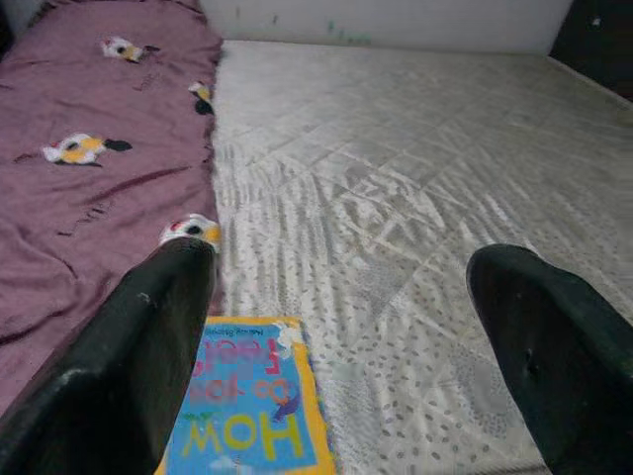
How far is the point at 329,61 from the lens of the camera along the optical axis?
122.4 centimetres

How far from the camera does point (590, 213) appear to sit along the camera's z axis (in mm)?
737

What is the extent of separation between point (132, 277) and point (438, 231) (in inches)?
24.39

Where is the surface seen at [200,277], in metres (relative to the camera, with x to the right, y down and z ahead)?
(-0.027, 0.009, 0.093)

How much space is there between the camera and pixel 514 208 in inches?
28.44

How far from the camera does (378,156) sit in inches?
32.14

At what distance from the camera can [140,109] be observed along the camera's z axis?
2.692 feet

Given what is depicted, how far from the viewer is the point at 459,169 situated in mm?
809

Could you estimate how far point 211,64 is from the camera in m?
1.042

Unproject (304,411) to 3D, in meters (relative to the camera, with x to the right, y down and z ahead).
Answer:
(-0.015, 0.173, 0.402)

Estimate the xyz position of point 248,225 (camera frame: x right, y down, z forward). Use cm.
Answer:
(-10.9, -1.9, 62.2)

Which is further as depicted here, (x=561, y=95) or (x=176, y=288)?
(x=561, y=95)

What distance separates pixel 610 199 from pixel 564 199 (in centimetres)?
10.4

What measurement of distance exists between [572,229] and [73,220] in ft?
2.583

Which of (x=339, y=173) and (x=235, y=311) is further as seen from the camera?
(x=339, y=173)

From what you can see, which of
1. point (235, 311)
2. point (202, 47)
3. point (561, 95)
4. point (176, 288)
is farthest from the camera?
point (561, 95)

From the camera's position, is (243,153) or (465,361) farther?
(243,153)

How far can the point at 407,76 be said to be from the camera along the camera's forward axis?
3.922 ft

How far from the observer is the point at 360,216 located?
0.663 metres

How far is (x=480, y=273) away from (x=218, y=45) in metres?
1.203

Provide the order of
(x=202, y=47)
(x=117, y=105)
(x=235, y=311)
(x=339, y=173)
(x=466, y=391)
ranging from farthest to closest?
(x=202, y=47)
(x=117, y=105)
(x=339, y=173)
(x=235, y=311)
(x=466, y=391)

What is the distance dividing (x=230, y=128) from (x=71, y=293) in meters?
0.509

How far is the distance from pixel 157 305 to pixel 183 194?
0.589 metres
